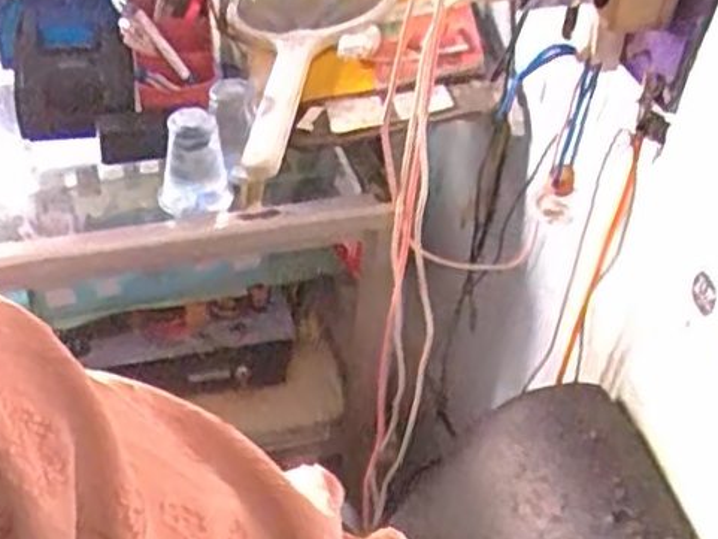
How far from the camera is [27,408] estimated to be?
24.8 cm

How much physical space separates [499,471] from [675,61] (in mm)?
321

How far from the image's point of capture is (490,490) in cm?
72.9

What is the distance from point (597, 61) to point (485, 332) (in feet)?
1.326

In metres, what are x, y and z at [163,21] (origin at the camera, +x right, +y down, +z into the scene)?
(-0.216, -0.273, 1.008)

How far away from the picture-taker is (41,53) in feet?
3.252

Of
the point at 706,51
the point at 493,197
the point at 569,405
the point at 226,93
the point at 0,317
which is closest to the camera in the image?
the point at 0,317

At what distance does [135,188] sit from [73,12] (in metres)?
0.214

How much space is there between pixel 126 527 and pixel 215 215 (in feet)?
2.222

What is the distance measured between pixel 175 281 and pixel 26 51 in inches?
11.96

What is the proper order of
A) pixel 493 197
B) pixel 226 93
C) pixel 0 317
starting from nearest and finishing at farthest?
pixel 0 317 < pixel 226 93 < pixel 493 197

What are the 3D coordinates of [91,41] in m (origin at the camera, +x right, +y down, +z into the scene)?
(-0.301, -0.257, 1.020)

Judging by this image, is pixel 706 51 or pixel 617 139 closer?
pixel 706 51

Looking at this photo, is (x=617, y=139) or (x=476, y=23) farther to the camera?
(x=476, y=23)

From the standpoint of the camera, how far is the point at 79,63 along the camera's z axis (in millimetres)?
996

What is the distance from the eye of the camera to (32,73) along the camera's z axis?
985mm

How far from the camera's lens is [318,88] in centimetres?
105.3

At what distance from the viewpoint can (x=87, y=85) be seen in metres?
0.990

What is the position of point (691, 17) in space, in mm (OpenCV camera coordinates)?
(197, -151, 591)

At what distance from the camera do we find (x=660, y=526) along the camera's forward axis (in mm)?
619

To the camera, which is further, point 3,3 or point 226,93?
point 3,3

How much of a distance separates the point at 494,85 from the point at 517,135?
0.183 ft

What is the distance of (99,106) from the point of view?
0.988 meters
